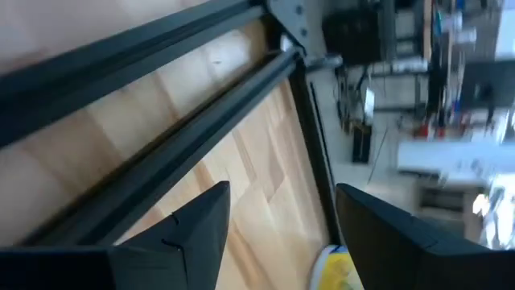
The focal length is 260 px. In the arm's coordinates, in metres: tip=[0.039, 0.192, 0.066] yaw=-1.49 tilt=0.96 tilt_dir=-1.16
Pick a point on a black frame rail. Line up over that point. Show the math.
Black frame rail: pixel (45, 91)
Going straight down, the gripper lands at: (180, 175)
Offset right in the image ~ -0.063 m
Offset up in the image ~ 0.041 m
Image right, in the arm's axes = (cos(yaw), sin(yaw)) = (cos(-1.49), sin(-1.49)) = (0.081, -0.997)
Image up, in the arm's axes = (-sin(yaw), cos(yaw)) = (0.997, 0.081)
Move = offset right * image right + offset up * image up = -0.063 * (0.081, -0.997) + 0.041 * (0.997, 0.081) = (0.036, 0.066) m
Target = tip + move = (0.039, 0.192) + (0.036, 0.066) = (0.075, 0.258) m
Length of the move = sqrt(0.036**2 + 0.066**2) = 0.075 m
Already lined up (within 0.02 m)? 0.075 >= 0.02, so no
